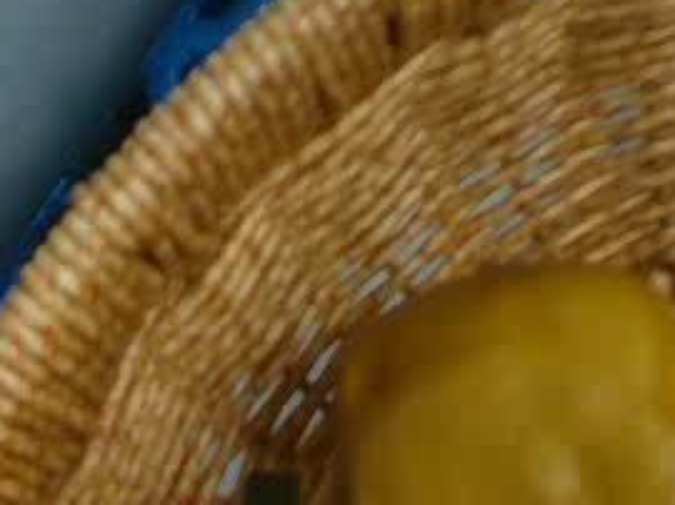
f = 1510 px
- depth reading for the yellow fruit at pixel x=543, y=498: 18.0cm
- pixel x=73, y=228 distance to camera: 17.3cm
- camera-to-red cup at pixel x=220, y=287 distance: no red cup in view
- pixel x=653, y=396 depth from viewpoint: 18.4cm
